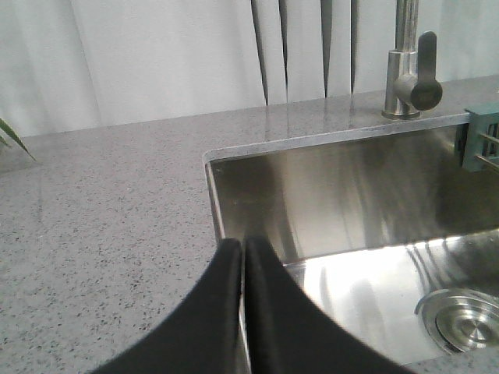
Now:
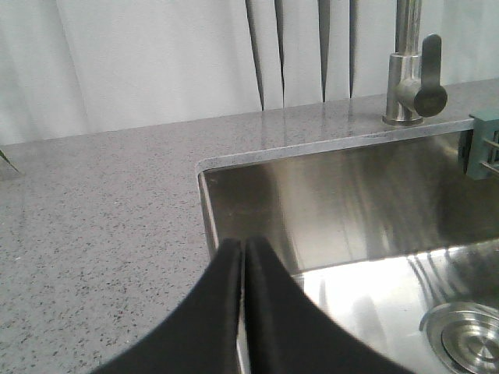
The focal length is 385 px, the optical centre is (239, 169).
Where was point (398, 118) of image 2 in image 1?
[396, 112]
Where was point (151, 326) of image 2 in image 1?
[164, 292]
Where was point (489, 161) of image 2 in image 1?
[484, 154]
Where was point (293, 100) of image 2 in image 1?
[296, 95]
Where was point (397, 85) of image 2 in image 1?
[395, 80]
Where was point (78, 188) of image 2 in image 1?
[92, 176]
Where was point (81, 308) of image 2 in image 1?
[100, 278]
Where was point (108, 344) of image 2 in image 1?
[126, 307]
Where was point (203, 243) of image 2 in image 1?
[211, 224]
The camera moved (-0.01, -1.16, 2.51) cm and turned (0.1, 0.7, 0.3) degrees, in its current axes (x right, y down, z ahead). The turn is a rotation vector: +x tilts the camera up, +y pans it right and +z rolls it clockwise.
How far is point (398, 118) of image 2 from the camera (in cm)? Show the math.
In image 1: (396, 112)
Lens distortion: small
Without the rotation = (396, 112) rotated by (-0.1, -0.7, -0.3) degrees = (390, 112)
Disparity in x = 390 - 398 = -8 px, too small to triangulate
Depth ≈ 51.2 cm
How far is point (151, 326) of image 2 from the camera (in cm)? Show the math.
In image 1: (164, 292)
Lens distortion: small
Without the rotation = (164, 292) rotated by (-0.1, -0.7, -0.3) degrees = (160, 293)
Disparity in y = 293 - 326 = -33 px
Pixels from centre = 293 - 169 = 124 px
Depth = (focal length × move down - pixels from centre × move ahead) / disparity = (385 × (-1.16) - 124 × 2.51) / (-33) = (-446.6 - 311.24) / (-33) = -757.84 / (-33) = 23.0 cm
